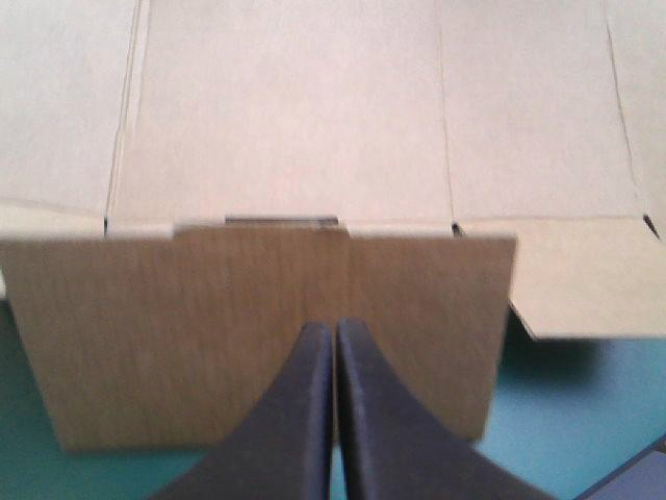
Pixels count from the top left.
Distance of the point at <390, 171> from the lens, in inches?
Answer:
9.9 inches.
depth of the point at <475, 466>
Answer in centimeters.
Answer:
The point at <475, 466> sits about 6.4 centimeters away.
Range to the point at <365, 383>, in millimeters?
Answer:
About 87 millimeters.
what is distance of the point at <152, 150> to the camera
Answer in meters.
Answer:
I'd estimate 0.249 meters.
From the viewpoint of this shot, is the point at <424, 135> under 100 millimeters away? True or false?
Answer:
false
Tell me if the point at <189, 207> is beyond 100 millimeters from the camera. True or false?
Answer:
true
